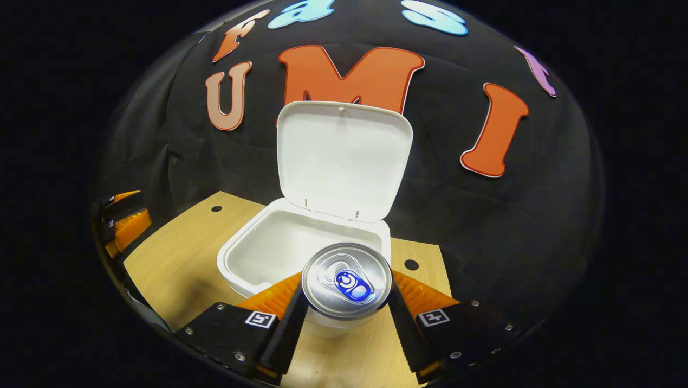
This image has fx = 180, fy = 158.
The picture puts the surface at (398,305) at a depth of 8.2 cm.
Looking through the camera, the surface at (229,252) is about 16.2 cm away.
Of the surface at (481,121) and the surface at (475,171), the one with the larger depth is the surface at (475,171).
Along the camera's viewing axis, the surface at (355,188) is 24.1 cm out.
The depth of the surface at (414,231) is 53.1 cm.
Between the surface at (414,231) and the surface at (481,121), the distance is 43.1 cm.
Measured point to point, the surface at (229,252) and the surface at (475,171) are 51.8 cm apart.
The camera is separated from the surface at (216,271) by 35.0 cm.
